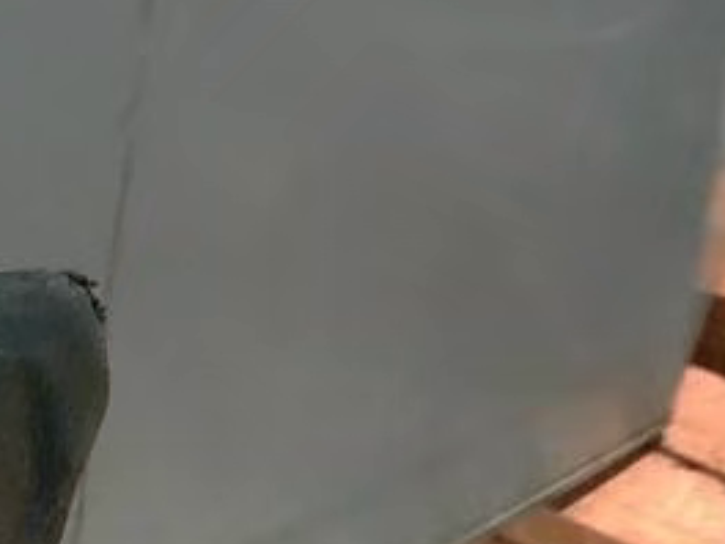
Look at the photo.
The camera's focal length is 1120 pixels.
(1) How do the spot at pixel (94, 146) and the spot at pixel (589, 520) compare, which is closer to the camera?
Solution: spot at pixel (94, 146)
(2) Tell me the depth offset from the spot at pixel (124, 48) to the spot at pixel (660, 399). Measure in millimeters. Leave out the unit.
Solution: 401
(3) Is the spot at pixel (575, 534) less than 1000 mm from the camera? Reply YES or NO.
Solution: YES
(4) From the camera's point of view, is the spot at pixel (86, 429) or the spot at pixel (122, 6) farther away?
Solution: spot at pixel (122, 6)
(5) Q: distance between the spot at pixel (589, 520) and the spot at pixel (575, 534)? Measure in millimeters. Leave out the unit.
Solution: 18
